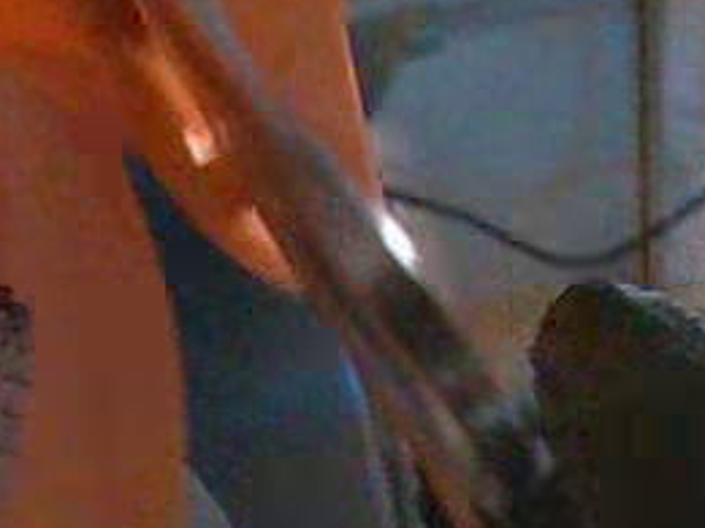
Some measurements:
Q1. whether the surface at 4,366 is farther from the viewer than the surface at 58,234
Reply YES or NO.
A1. NO

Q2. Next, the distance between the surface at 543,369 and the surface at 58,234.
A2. Somewhere around 4.0 inches.

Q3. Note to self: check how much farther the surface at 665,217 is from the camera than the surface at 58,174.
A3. 21.8 inches.

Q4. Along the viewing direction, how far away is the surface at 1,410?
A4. The depth is 3.5 inches.

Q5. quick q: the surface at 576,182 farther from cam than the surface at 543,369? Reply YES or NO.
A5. YES

